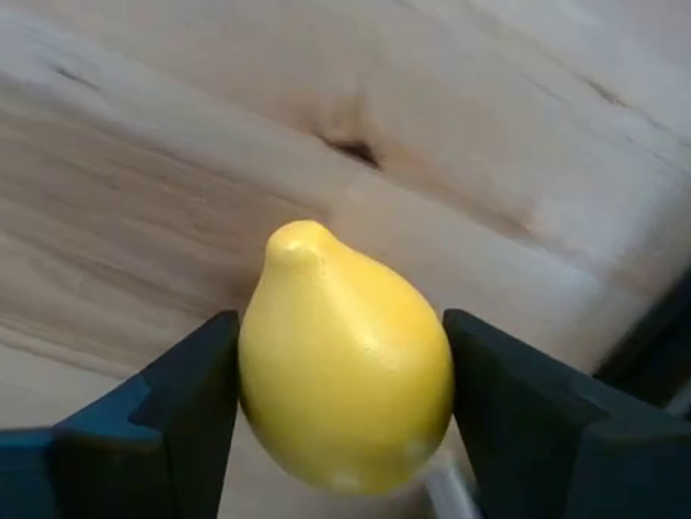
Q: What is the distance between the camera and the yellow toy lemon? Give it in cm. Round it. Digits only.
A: 9
